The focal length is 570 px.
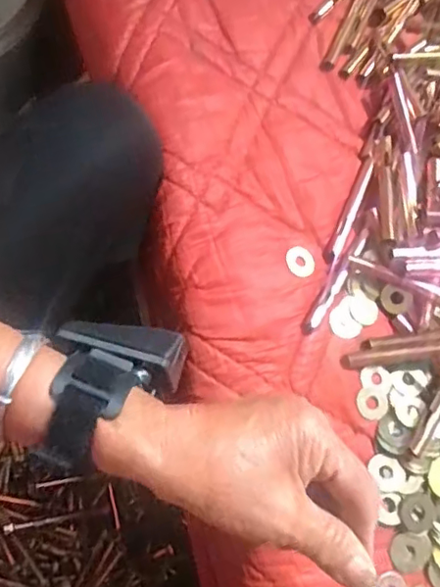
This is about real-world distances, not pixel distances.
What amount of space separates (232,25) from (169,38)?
54 mm

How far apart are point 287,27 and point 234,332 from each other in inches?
10.21

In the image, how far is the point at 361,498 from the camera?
0.290 m

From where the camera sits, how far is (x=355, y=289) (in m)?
0.412

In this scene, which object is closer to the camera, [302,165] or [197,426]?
[197,426]

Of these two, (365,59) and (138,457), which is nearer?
(138,457)

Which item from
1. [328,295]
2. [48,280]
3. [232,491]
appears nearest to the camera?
[232,491]

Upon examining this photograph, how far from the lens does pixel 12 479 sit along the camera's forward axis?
642 millimetres

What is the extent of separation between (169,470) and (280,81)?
1.010 feet

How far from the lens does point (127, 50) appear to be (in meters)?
0.409

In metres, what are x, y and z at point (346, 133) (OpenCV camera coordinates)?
(0.099, -0.126, 0.445)

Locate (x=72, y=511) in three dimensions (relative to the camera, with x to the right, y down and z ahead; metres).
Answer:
(-0.155, 0.223, 0.613)

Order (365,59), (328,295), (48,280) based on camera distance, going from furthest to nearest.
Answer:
(365,59) > (328,295) > (48,280)

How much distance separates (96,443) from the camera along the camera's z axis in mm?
268

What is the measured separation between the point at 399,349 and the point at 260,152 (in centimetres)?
16.7

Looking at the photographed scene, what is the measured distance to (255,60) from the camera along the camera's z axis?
43.3cm

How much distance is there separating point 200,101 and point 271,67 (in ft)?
0.241

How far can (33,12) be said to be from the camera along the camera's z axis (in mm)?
548

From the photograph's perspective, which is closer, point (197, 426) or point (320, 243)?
point (197, 426)

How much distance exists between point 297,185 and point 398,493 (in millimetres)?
211

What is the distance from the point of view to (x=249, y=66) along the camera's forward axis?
43.2 centimetres

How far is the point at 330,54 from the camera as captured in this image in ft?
1.477

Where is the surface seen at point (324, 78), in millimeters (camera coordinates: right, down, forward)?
(85, -173, 448)
